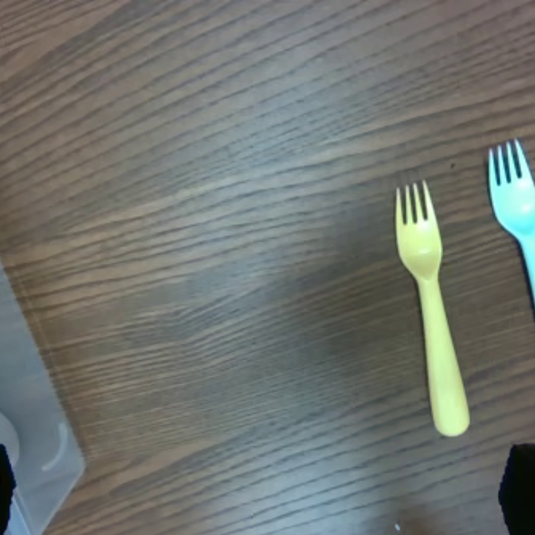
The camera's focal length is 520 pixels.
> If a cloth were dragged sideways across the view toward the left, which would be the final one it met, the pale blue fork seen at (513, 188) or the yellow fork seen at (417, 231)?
the yellow fork
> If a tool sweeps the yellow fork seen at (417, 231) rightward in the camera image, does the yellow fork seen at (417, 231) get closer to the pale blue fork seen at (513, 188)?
yes
